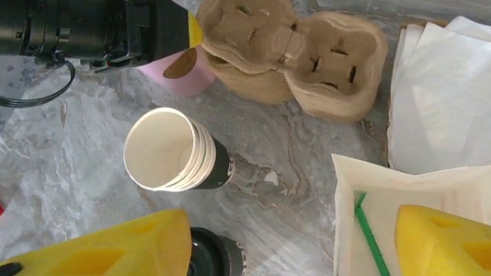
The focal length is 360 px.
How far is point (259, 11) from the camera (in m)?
0.444
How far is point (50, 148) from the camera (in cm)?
61.9
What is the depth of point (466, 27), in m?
0.474
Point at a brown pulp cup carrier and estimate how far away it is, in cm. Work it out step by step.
Position in the image: (272, 55)
Opposite edges: (198, 13), (377, 87)
Apparent span = sqrt((377 - 198)^2 + (87 - 13)^2) = 194 px
True span: about 22.6 cm
Distance from the camera = focal length * true span / apparent span = 360 * 22.6 / 194 = 41.9 cm
